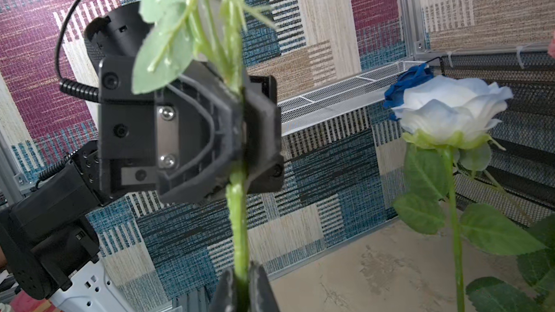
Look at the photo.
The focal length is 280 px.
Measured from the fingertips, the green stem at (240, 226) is 22mm away.
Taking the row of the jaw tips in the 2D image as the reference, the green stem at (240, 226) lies above it.
